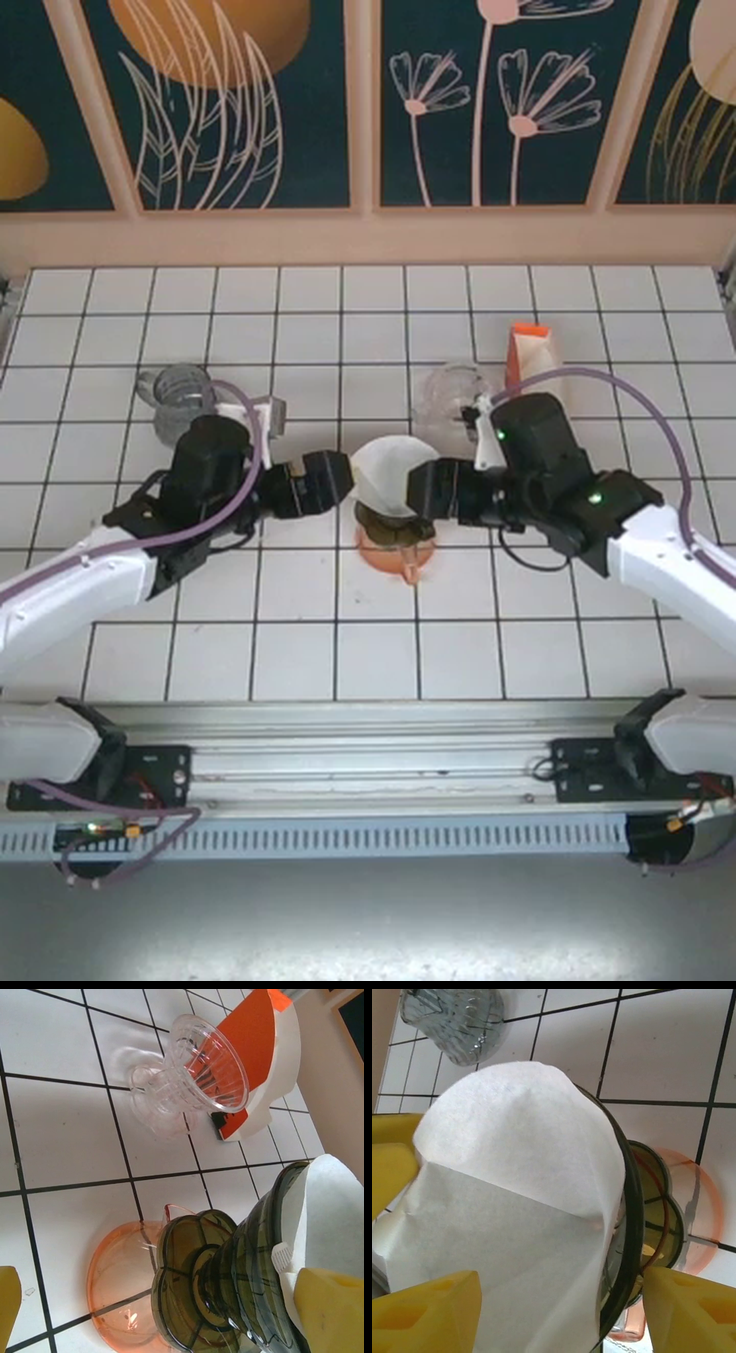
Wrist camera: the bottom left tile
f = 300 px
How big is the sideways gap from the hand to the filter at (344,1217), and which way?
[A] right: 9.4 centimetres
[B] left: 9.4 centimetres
[A]
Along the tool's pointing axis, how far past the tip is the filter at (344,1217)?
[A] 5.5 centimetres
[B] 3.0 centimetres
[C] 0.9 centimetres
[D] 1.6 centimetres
[A]
